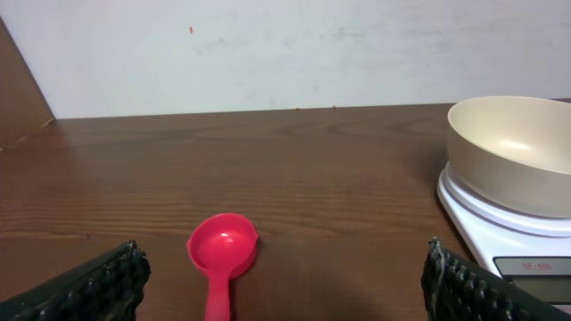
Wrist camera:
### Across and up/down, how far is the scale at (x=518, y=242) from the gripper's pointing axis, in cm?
right by 21.3, then down by 11.1

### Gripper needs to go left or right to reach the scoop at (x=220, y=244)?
left

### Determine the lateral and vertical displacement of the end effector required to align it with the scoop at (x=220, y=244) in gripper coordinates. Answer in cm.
left by 6.9, then down by 13.7

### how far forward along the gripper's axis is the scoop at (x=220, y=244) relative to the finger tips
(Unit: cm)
16.0

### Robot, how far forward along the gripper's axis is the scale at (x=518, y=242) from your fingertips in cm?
13.4

